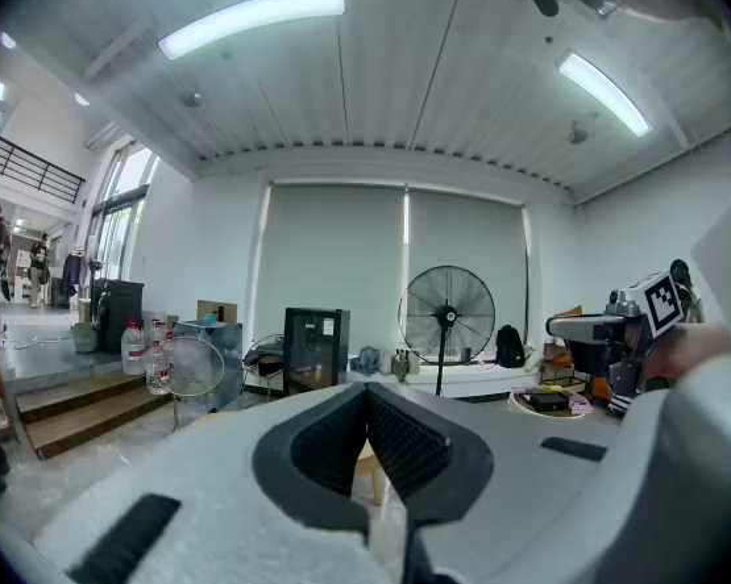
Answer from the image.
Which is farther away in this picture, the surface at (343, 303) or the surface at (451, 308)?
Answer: The surface at (343, 303).
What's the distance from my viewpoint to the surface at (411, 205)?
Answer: 2.32 m.
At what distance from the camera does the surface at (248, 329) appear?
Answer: 2.10 m.
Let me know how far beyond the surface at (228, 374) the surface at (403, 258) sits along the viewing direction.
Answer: 0.58 m.
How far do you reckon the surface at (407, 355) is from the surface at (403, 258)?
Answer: 1.10 m.
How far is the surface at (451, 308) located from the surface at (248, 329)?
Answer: 2.14 m.
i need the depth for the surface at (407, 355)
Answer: 2.05 m.
